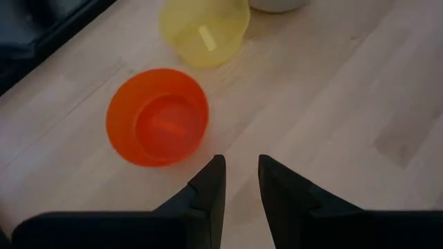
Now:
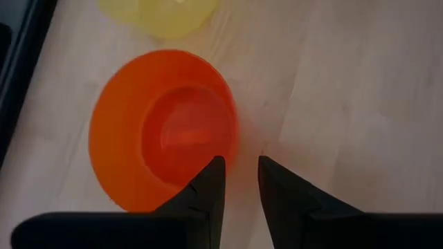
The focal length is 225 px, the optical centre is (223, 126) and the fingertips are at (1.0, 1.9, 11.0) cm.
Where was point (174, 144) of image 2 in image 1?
[158, 130]
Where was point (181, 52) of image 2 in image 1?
[188, 77]
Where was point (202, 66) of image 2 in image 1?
[197, 90]
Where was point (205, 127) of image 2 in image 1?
[183, 128]
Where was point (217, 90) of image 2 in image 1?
[200, 108]
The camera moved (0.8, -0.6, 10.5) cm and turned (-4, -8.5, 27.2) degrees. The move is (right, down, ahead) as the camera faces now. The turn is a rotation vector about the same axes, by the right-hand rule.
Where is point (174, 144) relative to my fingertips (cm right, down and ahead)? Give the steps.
In image 1: (158, 130)
Lens distortion: small
Without the rotation = (158, 130) rotated by (4, 8.5, -27.2) degrees = (197, 136)
Shift in x = 197 - 174 = 23 px
Pixels from centre = 197 - 223 = -26 px
Depth = (focal length × move right - pixels from centre × move ahead) / shift = (225 × 0.8 - (-26) × 10.5) / 23 = (180 - (-273)) / 23 = 453 / 23 = 19.7 cm
Right of the camera = (x - centre x) × depth / focal length = (174 - 223) × 19.7 / 225 = -4.3 cm
Down from the camera = (y - centre y) × depth / focal length = (144 - 126) × 19.7 / 225 = 1.6 cm
From the fingertips = (right, down, depth) - fingertips = (-4.3, 1.6, 19.7) - (1.0, 1.9, 11.0) = (-5.3, -0.3, 8.7) cm
Between the fingers? no
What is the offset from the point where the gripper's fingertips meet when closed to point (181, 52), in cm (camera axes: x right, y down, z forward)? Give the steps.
In image 1: (188, 77)
Lens distortion: small
Without the rotation = (188, 77) rotated by (4, 8.5, -27.2) degrees = (198, 76)
Shift in y = 76 - 52 = 24 px
Pixels from centre = 76 - 126 = -50 px
Depth = (focal length × move down - pixels from centre × move ahead) / shift = (225 × (-0.6) - (-50) × 10.5) / 24 = (-135 - (-525)) / 24 = 390 / 24 = 16.2 cm
Right of the camera = (x - centre x) × depth / focal length = (181 - 223) × 16.2 / 225 = -3.0 cm
Down from the camera = (y - centre y) × depth / focal length = (52 - 126) × 16.2 / 225 = -5.3 cm
From the fingertips = (right, down, depth) - fingertips = (-3.0, -5.3, 16.2) - (1.0, 1.9, 11.0) = (-4.0, -7.2, 5.2) cm
Between the fingers? no
